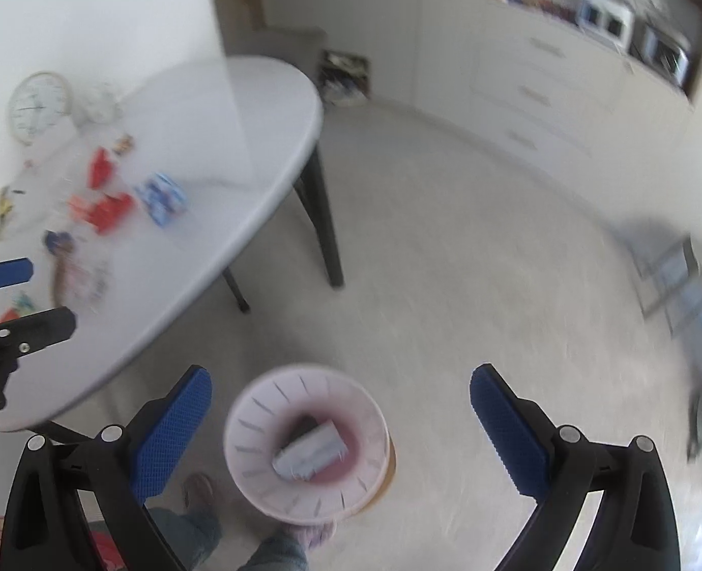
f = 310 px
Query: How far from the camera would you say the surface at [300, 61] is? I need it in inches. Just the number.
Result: 25.8
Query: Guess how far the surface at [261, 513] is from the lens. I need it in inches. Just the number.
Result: 29.5
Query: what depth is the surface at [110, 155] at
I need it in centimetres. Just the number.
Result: 49.0
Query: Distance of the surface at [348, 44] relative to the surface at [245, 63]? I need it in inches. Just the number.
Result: 61.7
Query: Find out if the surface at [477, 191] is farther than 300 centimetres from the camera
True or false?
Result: False.
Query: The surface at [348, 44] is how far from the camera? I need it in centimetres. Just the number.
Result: 180.1
